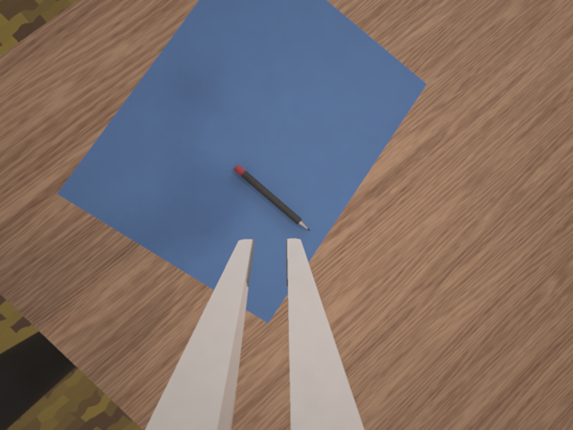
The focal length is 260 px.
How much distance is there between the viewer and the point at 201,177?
0.319m

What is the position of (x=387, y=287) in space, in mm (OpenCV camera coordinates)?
(142, 102, 358)

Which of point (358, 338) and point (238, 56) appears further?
point (358, 338)

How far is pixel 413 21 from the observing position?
1.151ft

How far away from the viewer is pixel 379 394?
0.361 meters

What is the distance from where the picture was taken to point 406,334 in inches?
14.31

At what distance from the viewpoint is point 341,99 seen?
13.39 inches

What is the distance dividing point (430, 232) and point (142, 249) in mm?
385

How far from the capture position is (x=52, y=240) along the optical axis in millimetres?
300

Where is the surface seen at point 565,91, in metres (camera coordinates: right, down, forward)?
(0.422, -0.186, 0.386)

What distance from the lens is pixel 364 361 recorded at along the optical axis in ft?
1.169

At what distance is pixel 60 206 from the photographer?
300 mm

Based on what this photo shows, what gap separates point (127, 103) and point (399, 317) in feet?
1.475

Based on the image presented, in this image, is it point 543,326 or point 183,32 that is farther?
point 543,326

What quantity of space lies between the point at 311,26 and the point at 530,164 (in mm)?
376

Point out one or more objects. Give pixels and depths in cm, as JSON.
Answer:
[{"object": "pen", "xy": [270, 196], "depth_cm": 32.2}]

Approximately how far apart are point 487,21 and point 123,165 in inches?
20.98

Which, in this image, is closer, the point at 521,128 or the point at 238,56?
the point at 238,56
